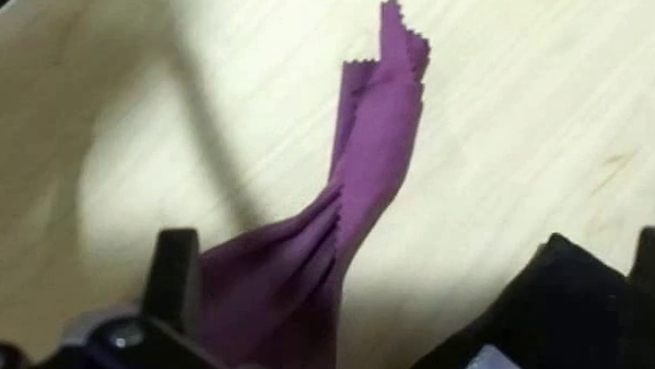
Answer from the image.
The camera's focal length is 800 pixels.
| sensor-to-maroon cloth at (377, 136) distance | 309 mm. |
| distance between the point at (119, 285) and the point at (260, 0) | 121 mm. |
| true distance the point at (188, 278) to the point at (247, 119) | 177 mm. |
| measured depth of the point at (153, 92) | 298 mm. |
